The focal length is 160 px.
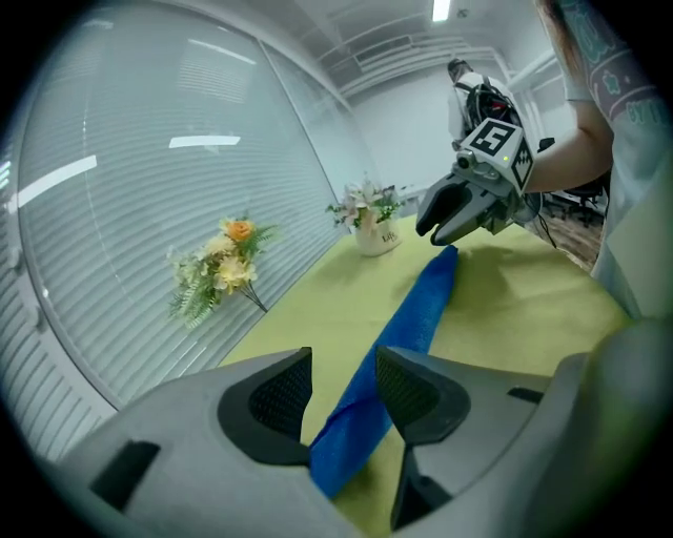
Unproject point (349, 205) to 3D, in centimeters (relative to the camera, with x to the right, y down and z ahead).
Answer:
(1.8, -14.6, 35.0)

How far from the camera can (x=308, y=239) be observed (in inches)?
23.54

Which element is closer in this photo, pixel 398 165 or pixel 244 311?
pixel 244 311

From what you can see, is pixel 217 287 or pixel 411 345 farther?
pixel 217 287

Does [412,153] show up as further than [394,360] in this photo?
Yes

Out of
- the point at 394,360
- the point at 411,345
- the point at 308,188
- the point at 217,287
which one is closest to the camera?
the point at 394,360

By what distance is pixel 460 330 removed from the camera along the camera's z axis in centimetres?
13.9

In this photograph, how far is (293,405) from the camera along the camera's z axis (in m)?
0.069

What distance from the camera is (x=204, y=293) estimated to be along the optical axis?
0.730 feet

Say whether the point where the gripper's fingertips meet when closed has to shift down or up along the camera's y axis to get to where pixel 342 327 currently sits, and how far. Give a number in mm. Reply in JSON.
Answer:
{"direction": "down", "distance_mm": 33}

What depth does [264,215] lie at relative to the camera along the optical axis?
0.441m

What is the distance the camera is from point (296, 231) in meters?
0.546

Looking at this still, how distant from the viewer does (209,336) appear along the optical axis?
258 mm

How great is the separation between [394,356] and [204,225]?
422mm

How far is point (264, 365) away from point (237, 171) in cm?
51.6

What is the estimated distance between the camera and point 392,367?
76 millimetres

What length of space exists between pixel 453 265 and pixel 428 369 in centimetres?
21.2

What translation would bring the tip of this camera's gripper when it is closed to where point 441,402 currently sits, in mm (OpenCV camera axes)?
(26, -7, -70)

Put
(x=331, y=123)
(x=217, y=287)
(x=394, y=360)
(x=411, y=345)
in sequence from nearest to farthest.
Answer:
(x=394, y=360), (x=411, y=345), (x=217, y=287), (x=331, y=123)

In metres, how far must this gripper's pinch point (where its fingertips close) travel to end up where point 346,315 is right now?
0.136

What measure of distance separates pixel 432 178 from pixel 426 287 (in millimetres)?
2580

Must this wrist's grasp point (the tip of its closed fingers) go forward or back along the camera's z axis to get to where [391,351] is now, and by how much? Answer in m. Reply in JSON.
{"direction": "back", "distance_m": 0.023}

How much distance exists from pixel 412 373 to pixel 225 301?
1.253 ft

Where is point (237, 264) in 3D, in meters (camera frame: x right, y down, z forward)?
(-0.199, -0.009, 0.270)

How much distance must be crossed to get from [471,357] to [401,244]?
1.081 ft

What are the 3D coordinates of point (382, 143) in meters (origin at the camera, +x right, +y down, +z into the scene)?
(0.657, -2.043, 2.146)

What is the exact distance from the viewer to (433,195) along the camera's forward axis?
0.688 feet
